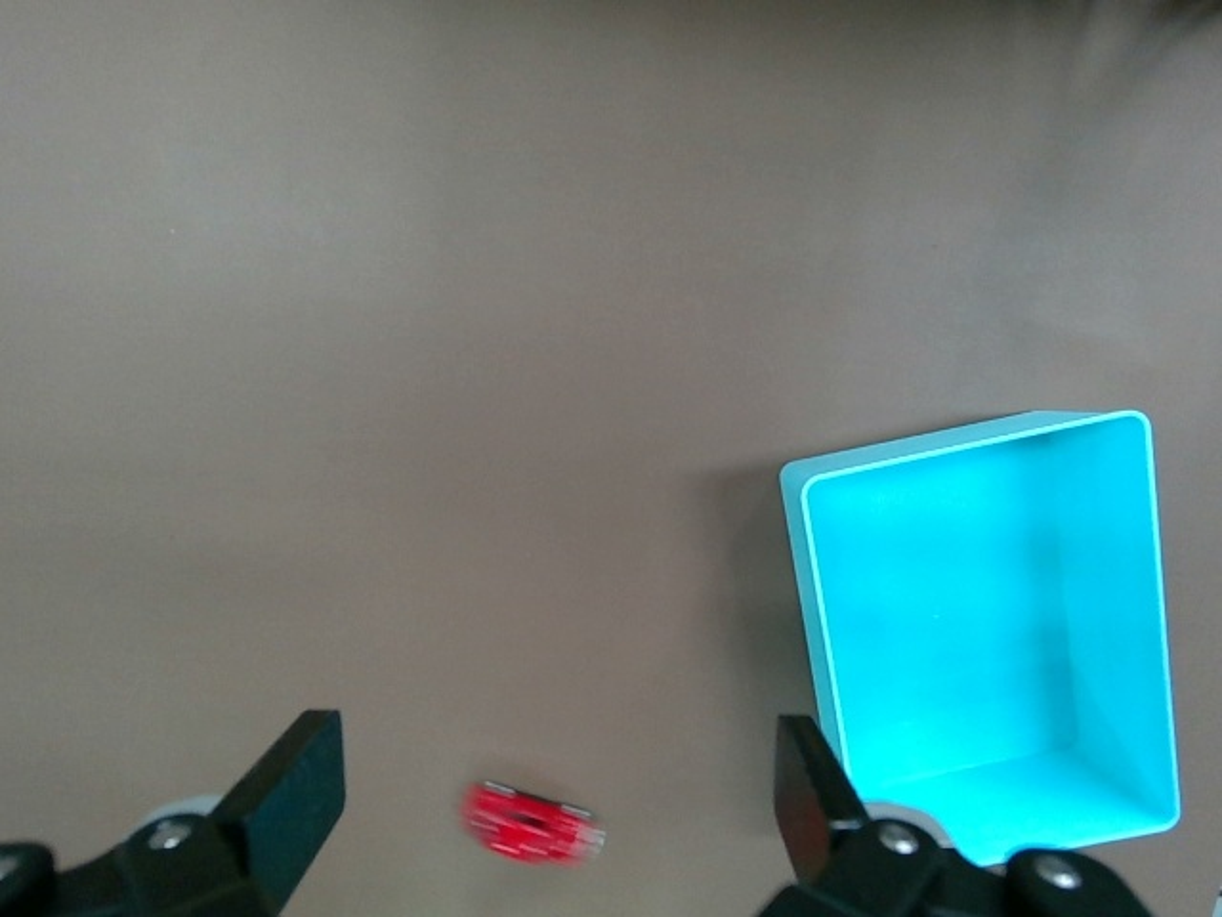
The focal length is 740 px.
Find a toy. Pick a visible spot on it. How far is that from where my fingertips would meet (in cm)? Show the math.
Where the fingertips would meet: at (566, 731), depth: about 16.4 cm
Toy: at (533, 824), depth: about 63.9 cm
Ahead = object depth - fingertip depth = 63.9 - 16.4 = 47.5 cm
Right of the fingertips: about -6.0 cm
Down from the fingertips: about 25.5 cm
Total distance = sqrt(ahead^2 + right^2 + down^2) = sqrt(47.5^2 + (-6.0)^2 + 25.5^2) = 54.2 cm
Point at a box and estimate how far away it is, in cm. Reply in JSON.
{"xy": [965, 446], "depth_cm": 50.3}
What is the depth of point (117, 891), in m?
0.097
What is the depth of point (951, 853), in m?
0.104
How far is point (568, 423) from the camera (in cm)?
58.0
